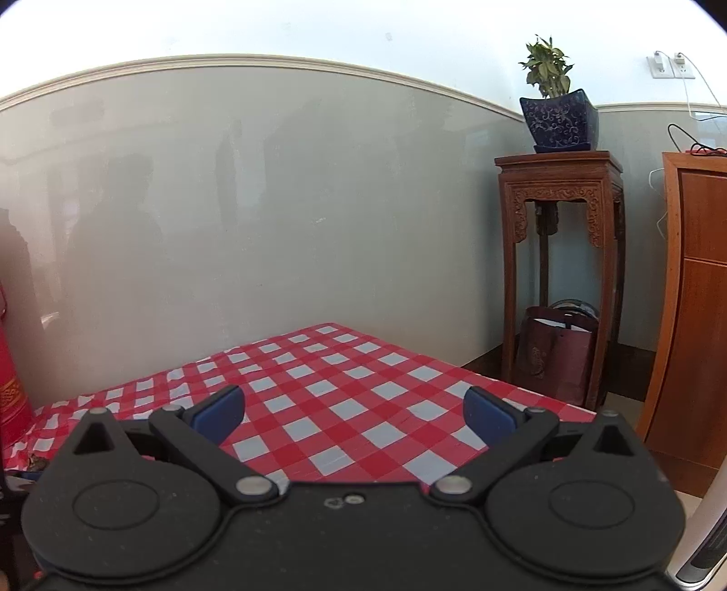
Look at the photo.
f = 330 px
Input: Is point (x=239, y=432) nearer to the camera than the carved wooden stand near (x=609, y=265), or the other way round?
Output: Point (x=239, y=432).
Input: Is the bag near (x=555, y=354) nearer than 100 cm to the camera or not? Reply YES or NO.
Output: YES.
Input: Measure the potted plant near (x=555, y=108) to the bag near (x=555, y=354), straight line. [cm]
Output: 62.4 cm.
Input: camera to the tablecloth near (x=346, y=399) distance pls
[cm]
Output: 36.8 cm.
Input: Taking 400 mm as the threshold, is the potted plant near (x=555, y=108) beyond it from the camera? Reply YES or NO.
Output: YES.
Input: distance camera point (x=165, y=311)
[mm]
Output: 499 mm.
